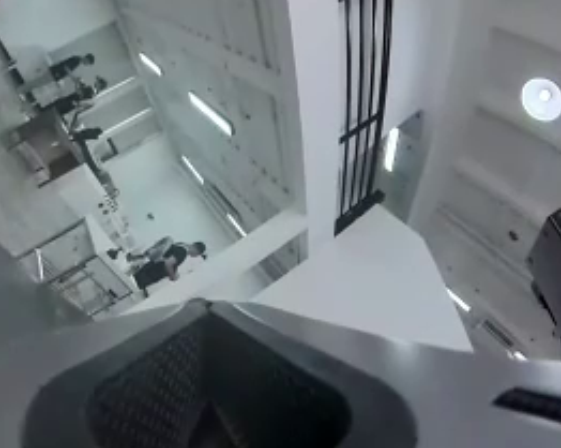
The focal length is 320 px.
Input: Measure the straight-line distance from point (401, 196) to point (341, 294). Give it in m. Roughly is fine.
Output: 2.8
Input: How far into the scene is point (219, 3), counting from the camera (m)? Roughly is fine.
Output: 2.5
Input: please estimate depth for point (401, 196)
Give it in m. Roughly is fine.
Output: 5.7
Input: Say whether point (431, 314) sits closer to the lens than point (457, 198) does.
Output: Yes.
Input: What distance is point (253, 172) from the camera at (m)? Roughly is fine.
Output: 4.4
